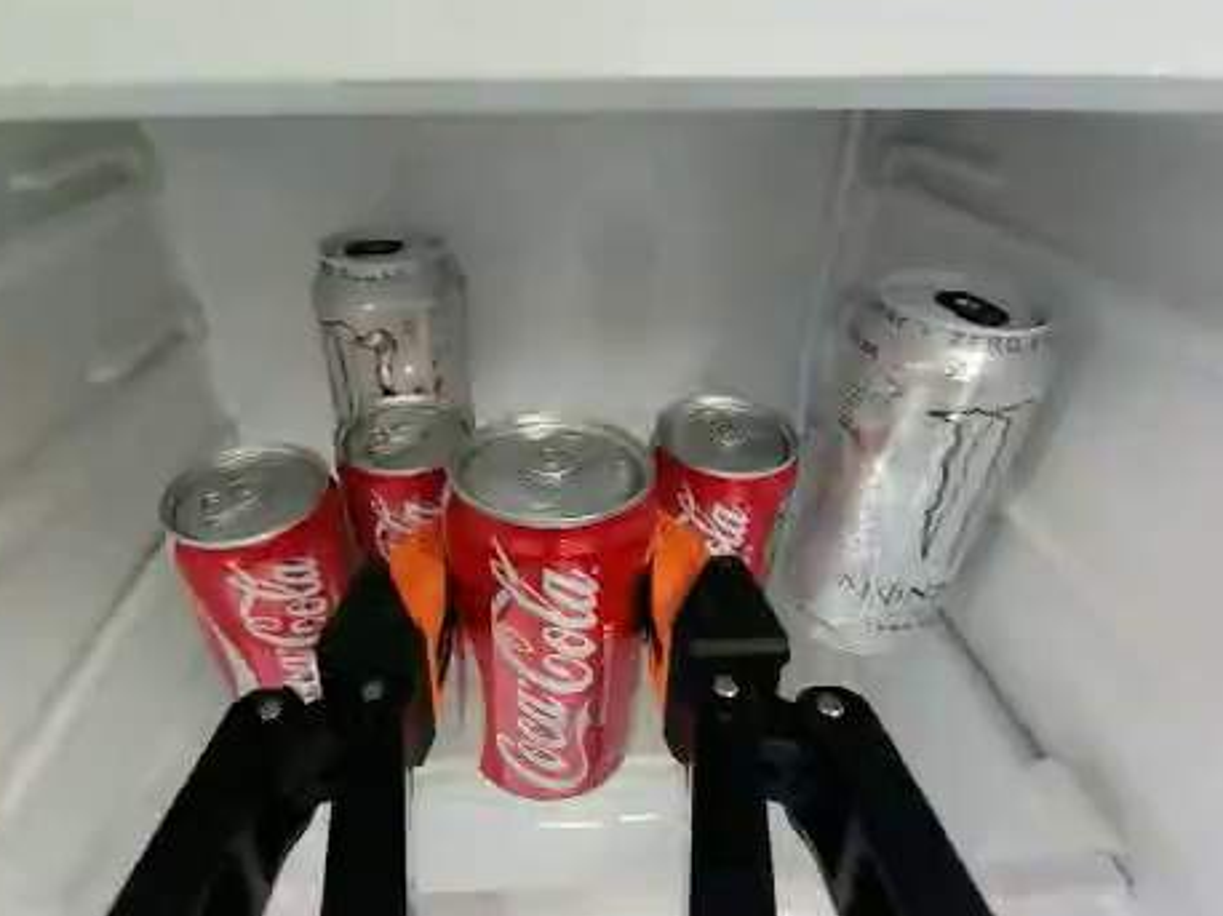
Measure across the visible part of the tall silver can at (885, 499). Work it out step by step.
True size ≈ 15.5 cm
Opposite edges: (827, 639), (977, 279)
Size in the image = √((977 − 827)² + (639 − 279)²) = 390 px
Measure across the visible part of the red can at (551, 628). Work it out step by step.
True size ≈ 10.5 cm
Opposite edges: (551, 417), (551, 797)
Size in the image = 797 − 417 = 380 px
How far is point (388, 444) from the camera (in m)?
0.23
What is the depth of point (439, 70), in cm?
8.2
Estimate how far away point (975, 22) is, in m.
0.08
